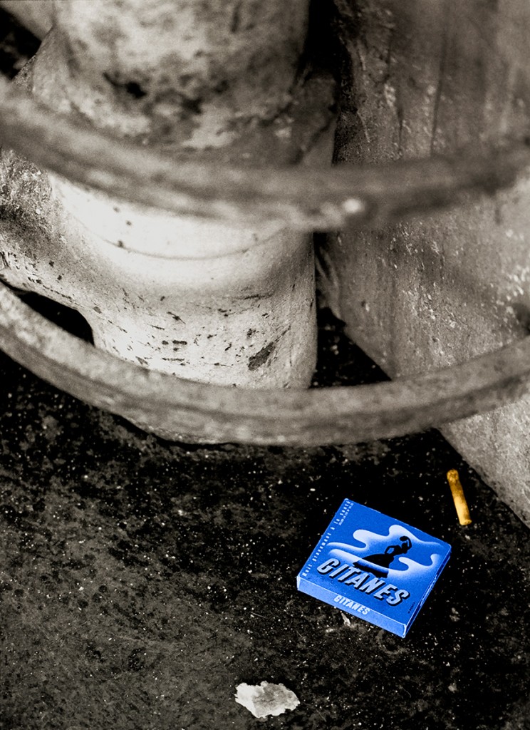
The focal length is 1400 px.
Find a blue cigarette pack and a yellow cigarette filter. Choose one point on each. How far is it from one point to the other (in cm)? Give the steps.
Blue cigarette pack: pixel (374, 567), depth ≈ 92.2 cm
Yellow cigarette filter: pixel (459, 497), depth ≈ 96.5 cm
Gap across the image ≈ 7.4 cm
Depth gap = 96.5 - 92.2 = 4.3 cm
Straight-line distance = √(gap across the image² + depth gap²) = √(7.4² + 4.3²) = 8.6 cm
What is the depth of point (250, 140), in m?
0.78
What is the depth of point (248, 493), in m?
0.99
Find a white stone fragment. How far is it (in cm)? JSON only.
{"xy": [266, 698], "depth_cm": 88.7}
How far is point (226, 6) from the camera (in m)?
0.75
